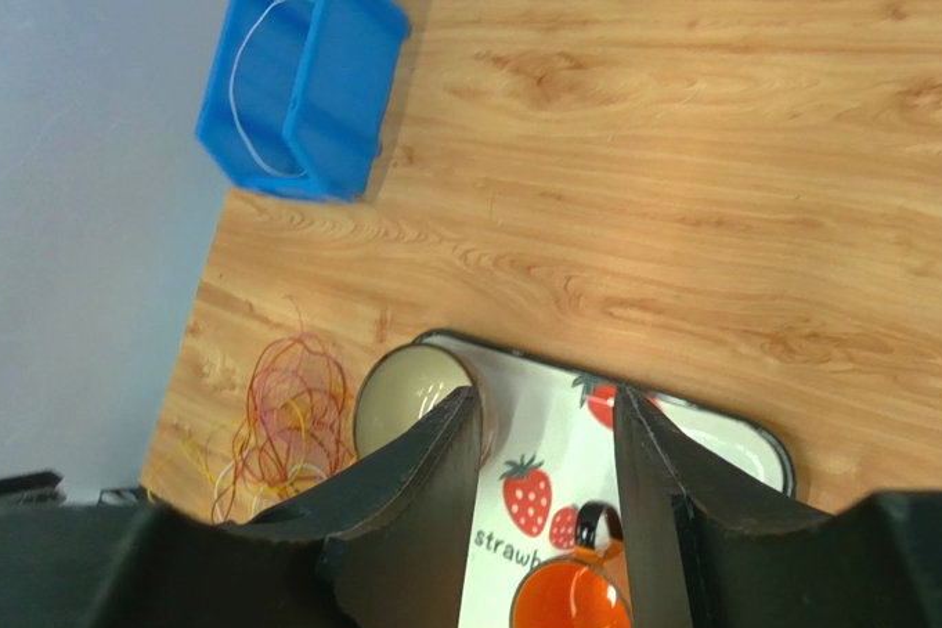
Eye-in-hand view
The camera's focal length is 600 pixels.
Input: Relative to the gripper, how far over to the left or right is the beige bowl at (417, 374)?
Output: Left: 11.2 cm.
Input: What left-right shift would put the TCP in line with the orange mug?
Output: Right: 2.0 cm.
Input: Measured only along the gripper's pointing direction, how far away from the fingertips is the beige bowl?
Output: 21.4 cm.
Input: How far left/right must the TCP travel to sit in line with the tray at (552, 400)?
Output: Right: 0.4 cm.
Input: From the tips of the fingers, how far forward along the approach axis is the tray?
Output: 18.9 cm.
